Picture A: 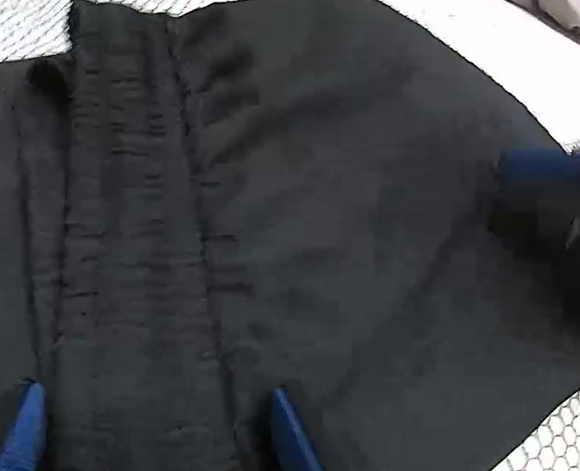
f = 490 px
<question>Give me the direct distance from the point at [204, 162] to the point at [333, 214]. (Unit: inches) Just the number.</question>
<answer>2</answer>
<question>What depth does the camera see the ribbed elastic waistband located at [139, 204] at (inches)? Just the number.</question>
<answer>6</answer>
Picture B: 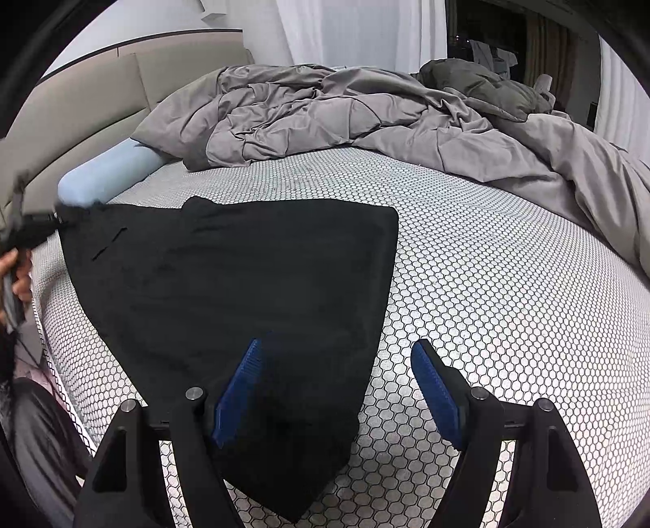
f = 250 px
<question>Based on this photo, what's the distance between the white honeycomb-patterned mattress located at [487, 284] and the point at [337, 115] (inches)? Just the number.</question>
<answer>22</answer>
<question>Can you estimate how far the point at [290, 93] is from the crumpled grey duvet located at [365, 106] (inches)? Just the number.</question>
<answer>12</answer>
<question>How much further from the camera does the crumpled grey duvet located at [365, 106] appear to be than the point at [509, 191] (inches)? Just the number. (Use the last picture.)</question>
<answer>5</answer>
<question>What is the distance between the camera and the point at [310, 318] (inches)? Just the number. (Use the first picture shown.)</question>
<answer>6</answer>
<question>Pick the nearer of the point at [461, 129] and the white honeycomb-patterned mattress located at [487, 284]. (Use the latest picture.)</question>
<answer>white honeycomb-patterned mattress located at [487, 284]</answer>
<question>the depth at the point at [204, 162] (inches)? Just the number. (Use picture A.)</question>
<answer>7</answer>
